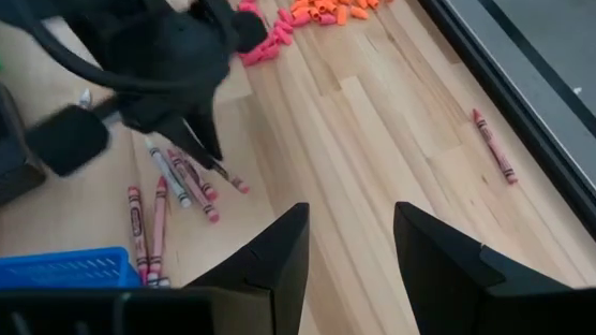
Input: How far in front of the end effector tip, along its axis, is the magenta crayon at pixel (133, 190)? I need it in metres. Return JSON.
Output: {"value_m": 0.201}
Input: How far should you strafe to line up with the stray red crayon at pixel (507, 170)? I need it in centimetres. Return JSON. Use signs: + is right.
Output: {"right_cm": 18.1}
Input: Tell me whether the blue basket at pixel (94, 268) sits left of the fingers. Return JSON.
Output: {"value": true}
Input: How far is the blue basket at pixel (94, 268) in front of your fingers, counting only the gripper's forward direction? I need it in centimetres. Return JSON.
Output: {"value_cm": 12.9}
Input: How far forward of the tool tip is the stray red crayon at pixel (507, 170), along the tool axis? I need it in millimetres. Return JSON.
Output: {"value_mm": 233}
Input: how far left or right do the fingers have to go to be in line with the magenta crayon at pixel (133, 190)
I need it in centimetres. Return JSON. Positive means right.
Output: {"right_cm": -19.0}
